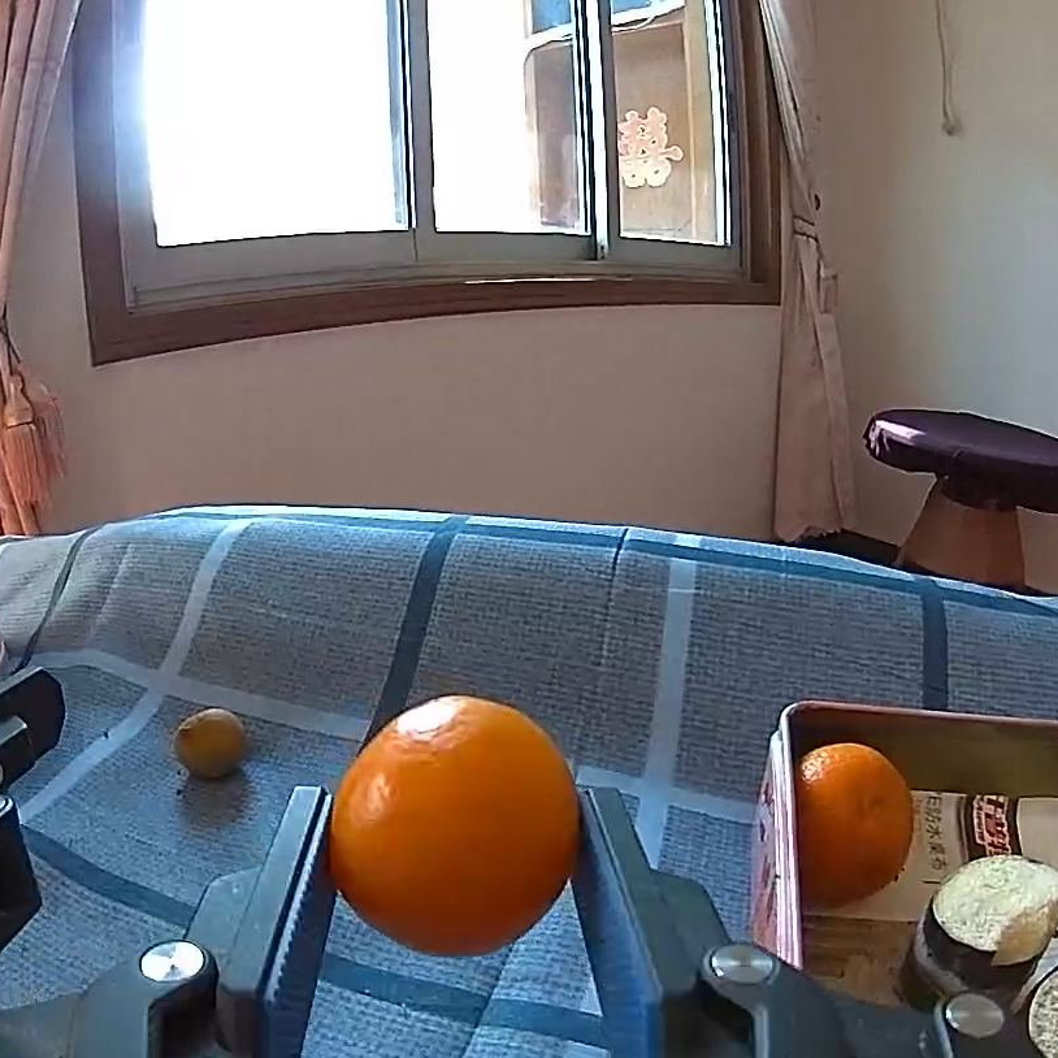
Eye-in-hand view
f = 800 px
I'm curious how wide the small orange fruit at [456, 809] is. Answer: 3.5 cm
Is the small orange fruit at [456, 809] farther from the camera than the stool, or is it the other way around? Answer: the stool
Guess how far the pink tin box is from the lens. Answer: 22.3 cm
